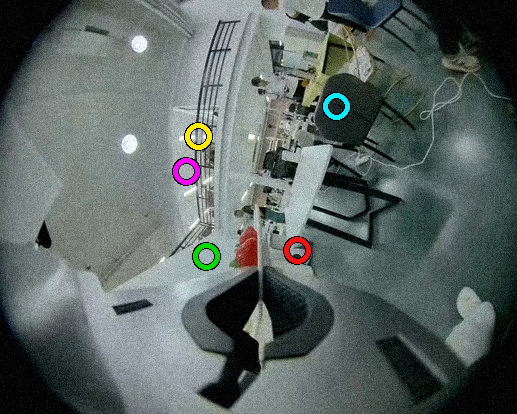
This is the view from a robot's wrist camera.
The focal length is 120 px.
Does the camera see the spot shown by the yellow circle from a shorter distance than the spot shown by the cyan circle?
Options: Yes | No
No
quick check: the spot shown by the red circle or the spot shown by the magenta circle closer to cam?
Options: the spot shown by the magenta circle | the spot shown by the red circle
the spot shown by the red circle
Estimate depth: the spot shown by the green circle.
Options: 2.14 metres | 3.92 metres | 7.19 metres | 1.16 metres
2.14 metres
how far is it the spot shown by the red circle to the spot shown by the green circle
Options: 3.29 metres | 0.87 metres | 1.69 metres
1.69 metres
